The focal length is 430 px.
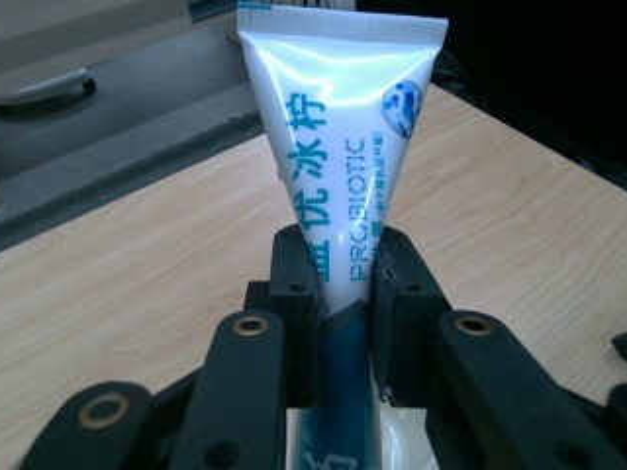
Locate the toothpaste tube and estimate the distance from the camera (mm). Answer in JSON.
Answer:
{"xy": [339, 147], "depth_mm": 85}

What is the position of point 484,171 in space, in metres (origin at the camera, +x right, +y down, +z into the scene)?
(0.187, -0.070, 0.473)

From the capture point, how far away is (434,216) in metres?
0.432

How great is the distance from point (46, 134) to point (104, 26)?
1.945 feet

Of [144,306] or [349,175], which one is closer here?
[349,175]

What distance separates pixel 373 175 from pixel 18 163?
1.753 meters

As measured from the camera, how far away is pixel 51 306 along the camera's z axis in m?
0.374

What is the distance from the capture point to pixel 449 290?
374mm

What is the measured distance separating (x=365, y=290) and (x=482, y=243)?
350mm

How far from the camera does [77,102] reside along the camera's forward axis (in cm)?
170.0

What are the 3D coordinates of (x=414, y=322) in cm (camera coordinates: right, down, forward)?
(1.8, 1.5, 7.6)

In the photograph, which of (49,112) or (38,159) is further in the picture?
(49,112)

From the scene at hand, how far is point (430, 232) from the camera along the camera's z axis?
1.375ft

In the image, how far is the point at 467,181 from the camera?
0.464m

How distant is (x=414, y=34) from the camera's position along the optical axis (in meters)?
0.085

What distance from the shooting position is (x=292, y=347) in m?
0.077

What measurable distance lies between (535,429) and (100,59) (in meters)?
1.491

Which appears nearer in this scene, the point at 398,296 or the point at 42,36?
the point at 398,296
